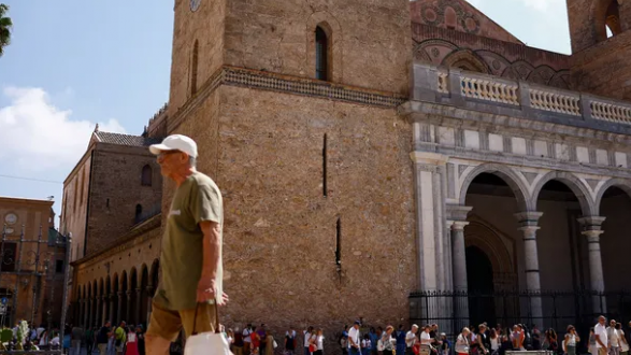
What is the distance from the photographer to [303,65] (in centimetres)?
1762

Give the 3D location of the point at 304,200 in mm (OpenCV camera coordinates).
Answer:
(-258, 564, 16514)

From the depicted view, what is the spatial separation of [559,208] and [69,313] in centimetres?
3032

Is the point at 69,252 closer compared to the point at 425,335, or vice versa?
the point at 69,252

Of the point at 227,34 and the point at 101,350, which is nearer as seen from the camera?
the point at 227,34

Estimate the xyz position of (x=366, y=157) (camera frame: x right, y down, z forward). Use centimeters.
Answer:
(131, -51, 1749)

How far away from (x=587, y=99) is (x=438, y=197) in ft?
22.7

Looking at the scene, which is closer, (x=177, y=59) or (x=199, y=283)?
(x=199, y=283)

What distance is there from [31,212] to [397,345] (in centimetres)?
3399

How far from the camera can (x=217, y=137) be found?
16095 mm

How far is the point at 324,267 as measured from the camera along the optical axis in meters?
16.3

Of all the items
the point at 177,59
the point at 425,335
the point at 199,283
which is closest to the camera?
the point at 199,283

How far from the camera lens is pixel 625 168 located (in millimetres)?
21108

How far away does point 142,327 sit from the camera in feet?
72.7

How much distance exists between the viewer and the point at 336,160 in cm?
1715

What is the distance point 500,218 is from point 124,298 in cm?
1619

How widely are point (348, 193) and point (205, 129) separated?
3977mm

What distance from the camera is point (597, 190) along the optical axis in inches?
807

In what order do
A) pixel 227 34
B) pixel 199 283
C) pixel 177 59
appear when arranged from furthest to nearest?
pixel 177 59
pixel 227 34
pixel 199 283

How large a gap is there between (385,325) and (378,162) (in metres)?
4.14

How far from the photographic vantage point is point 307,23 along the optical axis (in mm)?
18003

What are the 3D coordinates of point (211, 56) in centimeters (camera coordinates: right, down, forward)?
(-272, -316, 1785)

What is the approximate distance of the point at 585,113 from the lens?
20.9 meters
